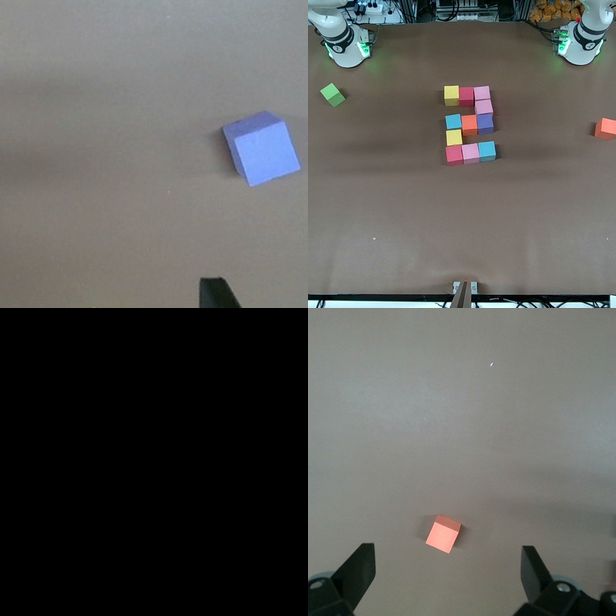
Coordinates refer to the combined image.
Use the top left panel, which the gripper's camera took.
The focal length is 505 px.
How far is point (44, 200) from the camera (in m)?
0.633
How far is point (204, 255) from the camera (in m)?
0.634
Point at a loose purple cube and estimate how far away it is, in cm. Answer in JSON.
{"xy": [261, 147], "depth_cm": 54.8}
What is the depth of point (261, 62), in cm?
59.2
